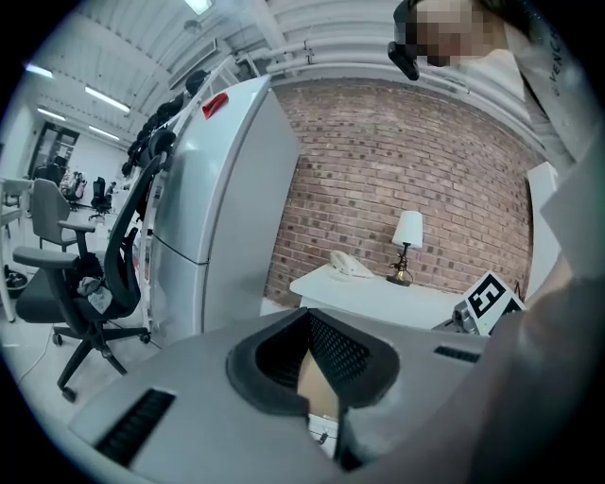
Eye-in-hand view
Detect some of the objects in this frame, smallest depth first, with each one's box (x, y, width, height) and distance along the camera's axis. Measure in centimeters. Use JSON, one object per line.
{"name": "white refrigerator", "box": [149, 77, 151, 270], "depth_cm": 46.2}
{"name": "white telephone", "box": [331, 251, 42, 31], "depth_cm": 58.6}
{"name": "white table lamp", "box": [387, 211, 37, 75], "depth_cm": 60.5}

